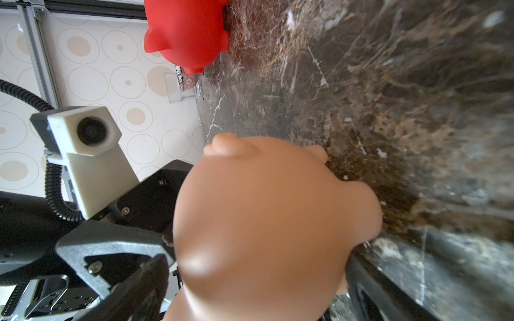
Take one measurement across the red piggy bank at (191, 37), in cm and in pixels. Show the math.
True size ≈ 10.9 cm
Edge pixels: (145, 37), (229, 37)
Size in the image = 229 - 145 = 84 px
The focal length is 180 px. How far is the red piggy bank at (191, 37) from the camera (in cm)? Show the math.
Depth = focal length × true size / size in the image = 180 × 10.9 / 84 = 23.4 cm
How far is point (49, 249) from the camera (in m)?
0.164
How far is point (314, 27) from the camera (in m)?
0.123
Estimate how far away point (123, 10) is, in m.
0.607
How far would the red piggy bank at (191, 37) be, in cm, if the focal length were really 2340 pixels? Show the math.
Depth = focal length × true size / size in the image = 2340 × 10.9 / 84 = 303.6 cm
